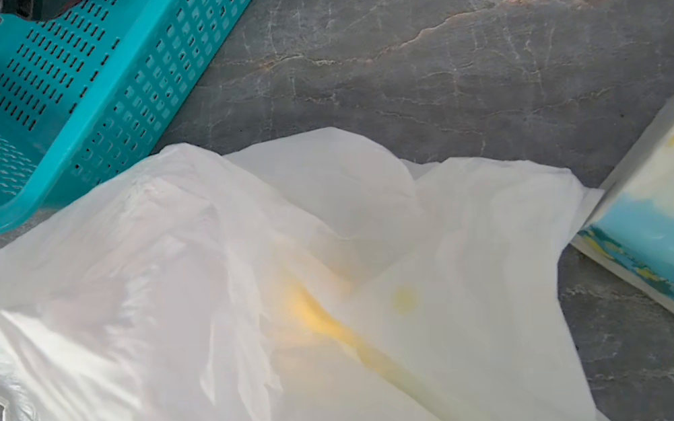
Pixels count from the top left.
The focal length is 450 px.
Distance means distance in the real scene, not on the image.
Distance (pixel (13, 179), pixel (252, 78)): 18 cm.
Distance (pixel (9, 107), pixel (154, 57)): 20 cm.
Distance (pixel (389, 142), pixel (380, 62)): 6 cm.
depth at pixel (252, 78): 33 cm.
estimated depth of pixel (389, 142): 31 cm.
closer: pixel (380, 62) or pixel (154, 57): Pixel (154, 57).
camera-to-pixel (13, 179) distance: 26 cm.
range to pixel (557, 7): 32 cm.
